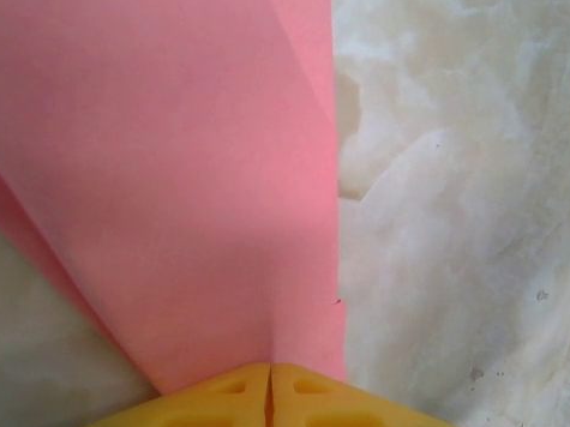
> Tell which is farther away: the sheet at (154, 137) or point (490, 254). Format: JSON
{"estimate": "point (490, 254)"}
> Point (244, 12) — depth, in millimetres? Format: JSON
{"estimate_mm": 72}
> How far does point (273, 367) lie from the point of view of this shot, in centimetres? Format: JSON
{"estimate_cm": 8.7}
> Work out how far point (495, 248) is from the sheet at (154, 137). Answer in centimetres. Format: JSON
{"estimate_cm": 12.7}
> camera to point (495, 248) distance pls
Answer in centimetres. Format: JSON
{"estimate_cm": 15.6}
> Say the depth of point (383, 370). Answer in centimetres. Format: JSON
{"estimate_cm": 12.6}
